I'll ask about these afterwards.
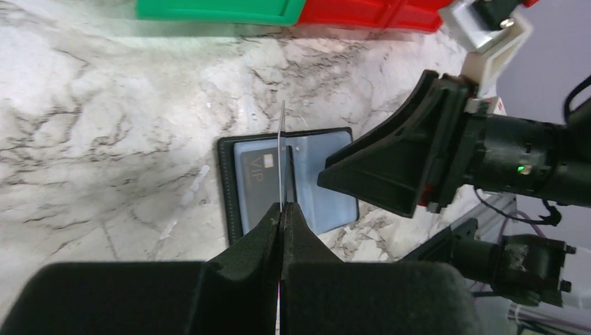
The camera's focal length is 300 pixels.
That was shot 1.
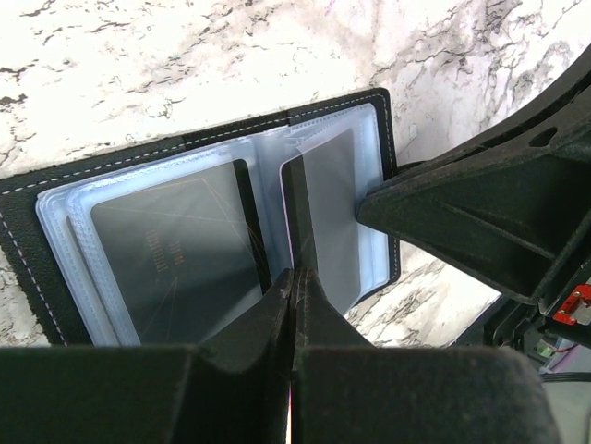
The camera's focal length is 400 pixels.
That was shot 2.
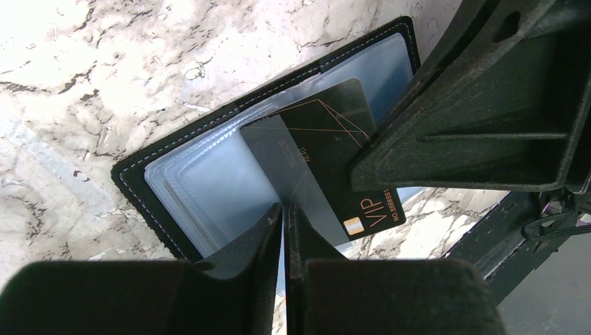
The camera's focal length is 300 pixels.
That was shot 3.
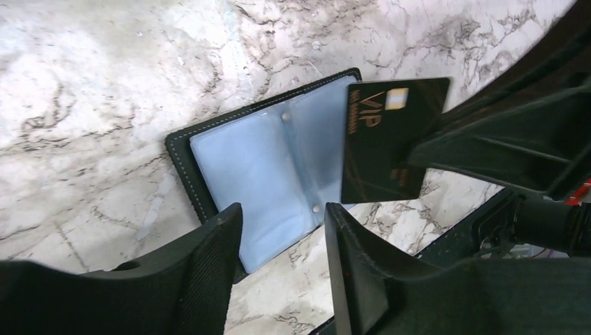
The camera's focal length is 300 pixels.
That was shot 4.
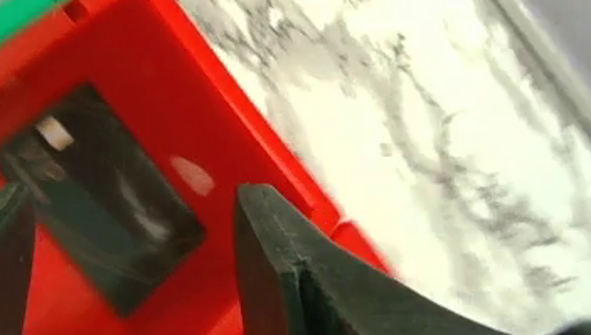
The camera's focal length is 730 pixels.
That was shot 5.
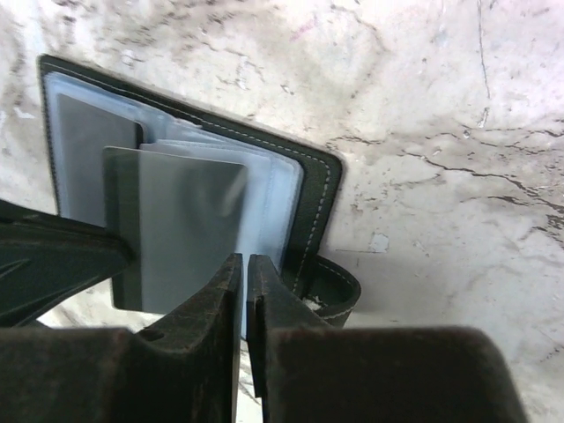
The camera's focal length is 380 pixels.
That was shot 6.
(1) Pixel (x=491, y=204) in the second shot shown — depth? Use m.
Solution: 0.147
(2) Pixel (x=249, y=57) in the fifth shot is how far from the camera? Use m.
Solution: 0.351
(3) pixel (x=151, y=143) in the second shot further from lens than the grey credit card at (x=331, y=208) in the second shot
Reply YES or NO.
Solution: NO
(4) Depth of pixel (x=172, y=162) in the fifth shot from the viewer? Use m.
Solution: 0.292
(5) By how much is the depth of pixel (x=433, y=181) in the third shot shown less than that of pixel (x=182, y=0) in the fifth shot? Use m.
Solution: 0.202
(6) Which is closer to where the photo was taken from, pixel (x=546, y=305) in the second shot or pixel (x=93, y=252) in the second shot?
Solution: pixel (x=93, y=252) in the second shot
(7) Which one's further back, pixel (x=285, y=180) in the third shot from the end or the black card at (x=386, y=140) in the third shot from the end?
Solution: pixel (x=285, y=180) in the third shot from the end
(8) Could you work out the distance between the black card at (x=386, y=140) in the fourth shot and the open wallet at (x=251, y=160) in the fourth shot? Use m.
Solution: 0.084
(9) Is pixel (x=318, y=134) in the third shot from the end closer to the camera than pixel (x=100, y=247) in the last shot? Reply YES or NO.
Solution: NO
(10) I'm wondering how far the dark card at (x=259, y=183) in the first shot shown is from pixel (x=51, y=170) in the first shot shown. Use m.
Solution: 0.136
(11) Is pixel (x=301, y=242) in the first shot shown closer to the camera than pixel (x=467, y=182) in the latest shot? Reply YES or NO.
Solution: YES
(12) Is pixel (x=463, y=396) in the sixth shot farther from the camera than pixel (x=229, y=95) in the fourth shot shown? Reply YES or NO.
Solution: NO
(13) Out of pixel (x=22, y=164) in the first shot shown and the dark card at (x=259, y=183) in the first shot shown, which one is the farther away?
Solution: dark card at (x=259, y=183) in the first shot shown
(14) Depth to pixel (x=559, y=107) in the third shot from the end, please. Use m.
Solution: 0.149
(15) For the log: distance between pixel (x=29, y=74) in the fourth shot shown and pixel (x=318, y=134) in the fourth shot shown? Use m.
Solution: 0.162
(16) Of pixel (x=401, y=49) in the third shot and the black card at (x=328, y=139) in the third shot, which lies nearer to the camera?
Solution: black card at (x=328, y=139) in the third shot
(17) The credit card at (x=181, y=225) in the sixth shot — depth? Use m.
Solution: 0.156
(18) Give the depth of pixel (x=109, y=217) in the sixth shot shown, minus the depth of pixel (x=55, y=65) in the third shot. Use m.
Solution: 0.056
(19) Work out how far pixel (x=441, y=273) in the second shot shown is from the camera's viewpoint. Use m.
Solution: 0.254
